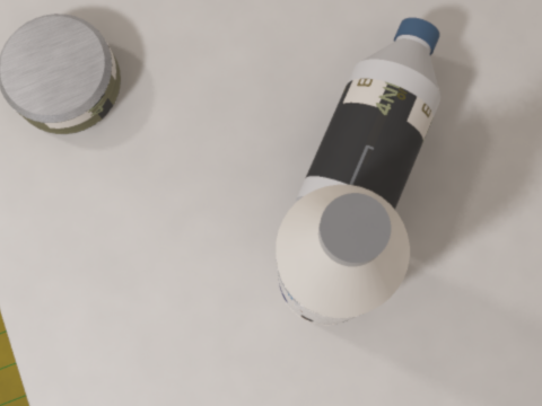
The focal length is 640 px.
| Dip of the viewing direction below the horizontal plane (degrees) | 77 deg |
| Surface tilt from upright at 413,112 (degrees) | 57 deg |
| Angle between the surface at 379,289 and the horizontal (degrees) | 62 deg |
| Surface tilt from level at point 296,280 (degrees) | 62 deg |
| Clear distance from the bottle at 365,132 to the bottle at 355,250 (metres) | 0.004 metres |
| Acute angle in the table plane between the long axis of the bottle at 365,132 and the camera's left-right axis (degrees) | 66 deg |
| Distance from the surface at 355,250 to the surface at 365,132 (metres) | 0.172 metres |
